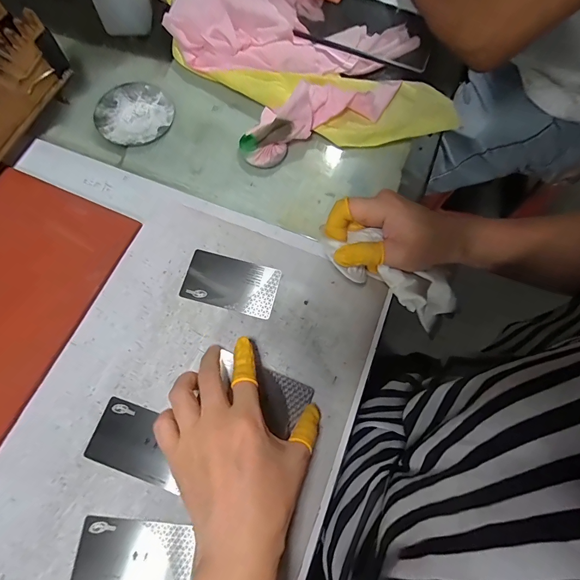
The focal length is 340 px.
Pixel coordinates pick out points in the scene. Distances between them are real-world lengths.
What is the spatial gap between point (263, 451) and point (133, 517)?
0.138m

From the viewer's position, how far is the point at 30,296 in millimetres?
315

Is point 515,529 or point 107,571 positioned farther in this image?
point 107,571

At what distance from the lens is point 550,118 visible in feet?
1.873

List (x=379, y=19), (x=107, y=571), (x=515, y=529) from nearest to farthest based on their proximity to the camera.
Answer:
1. (x=515, y=529)
2. (x=107, y=571)
3. (x=379, y=19)

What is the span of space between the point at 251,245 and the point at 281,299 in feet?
0.208

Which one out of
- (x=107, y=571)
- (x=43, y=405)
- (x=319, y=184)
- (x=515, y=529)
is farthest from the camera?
(x=319, y=184)

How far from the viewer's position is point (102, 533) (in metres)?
0.265

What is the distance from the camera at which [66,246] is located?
1.071 ft

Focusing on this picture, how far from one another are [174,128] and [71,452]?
1.092 ft

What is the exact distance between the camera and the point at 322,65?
0.400 m

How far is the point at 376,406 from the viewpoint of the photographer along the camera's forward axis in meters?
0.381

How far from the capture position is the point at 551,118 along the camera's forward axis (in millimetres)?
571

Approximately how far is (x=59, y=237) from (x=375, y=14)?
1.462ft

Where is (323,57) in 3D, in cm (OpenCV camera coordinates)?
(3.9, -27.1, 40.1)

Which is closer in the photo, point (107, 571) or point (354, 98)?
point (107, 571)

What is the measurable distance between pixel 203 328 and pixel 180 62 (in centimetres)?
32.1

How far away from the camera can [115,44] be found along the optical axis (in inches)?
16.52

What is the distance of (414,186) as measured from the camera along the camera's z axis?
2.061 ft

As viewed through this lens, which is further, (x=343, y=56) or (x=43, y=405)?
(x=343, y=56)

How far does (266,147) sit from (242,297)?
6.48 inches

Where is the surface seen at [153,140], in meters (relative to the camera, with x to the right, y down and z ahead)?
(-0.149, -0.164, 0.377)

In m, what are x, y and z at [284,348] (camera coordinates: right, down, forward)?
(-0.005, 0.053, 0.313)
